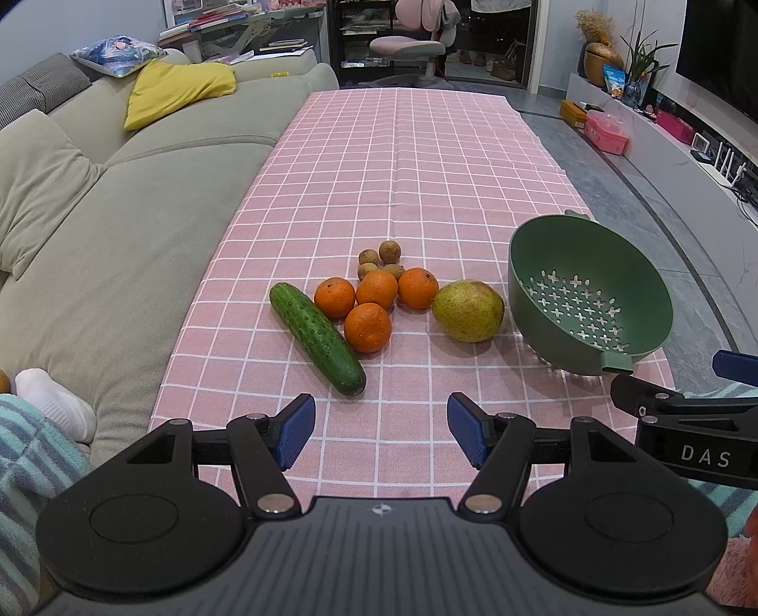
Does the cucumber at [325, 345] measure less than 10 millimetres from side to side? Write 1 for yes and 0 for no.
0

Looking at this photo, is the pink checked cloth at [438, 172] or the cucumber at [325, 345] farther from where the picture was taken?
The pink checked cloth

